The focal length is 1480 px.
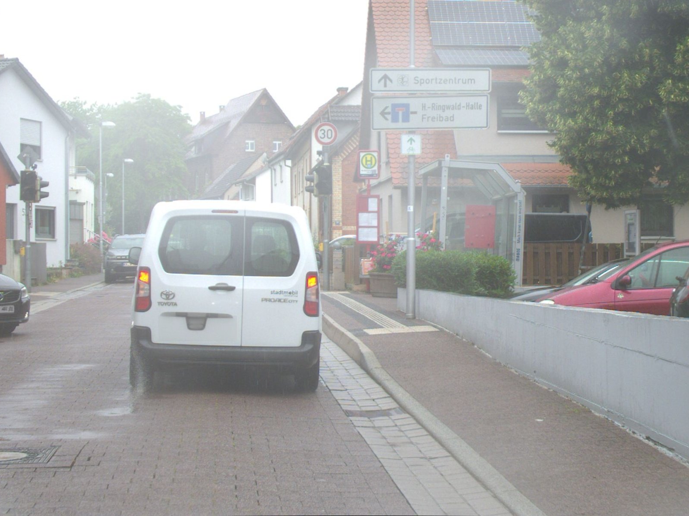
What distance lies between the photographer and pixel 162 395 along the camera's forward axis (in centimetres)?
1312

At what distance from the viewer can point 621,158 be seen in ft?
81.3

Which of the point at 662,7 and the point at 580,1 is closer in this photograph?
the point at 662,7

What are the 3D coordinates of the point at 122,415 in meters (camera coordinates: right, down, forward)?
(-1.93, 1.37, 12.87)

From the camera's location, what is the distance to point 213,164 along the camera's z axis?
13076mm

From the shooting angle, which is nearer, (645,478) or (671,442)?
(645,478)

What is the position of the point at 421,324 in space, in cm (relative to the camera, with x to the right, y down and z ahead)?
(108, 94, 2079)

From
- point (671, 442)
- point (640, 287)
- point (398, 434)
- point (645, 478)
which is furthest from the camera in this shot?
point (640, 287)

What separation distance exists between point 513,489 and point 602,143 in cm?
1684

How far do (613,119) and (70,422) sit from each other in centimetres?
1525

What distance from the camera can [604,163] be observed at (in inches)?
999

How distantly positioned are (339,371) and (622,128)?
393 inches

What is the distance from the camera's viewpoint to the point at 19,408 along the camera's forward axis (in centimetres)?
1243

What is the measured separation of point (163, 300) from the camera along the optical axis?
13042 mm

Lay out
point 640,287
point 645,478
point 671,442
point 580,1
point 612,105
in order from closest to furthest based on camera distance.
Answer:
point 645,478
point 671,442
point 640,287
point 612,105
point 580,1

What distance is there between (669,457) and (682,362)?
25.6 inches

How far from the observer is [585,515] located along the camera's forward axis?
7766 mm

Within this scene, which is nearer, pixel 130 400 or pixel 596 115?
pixel 130 400

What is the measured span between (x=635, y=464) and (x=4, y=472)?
393 cm

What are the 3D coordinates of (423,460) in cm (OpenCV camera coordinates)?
(53, 136, 993)

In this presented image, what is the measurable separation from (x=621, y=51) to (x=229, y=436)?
15969 millimetres

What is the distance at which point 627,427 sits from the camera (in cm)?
1057

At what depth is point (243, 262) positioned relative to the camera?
13098 mm
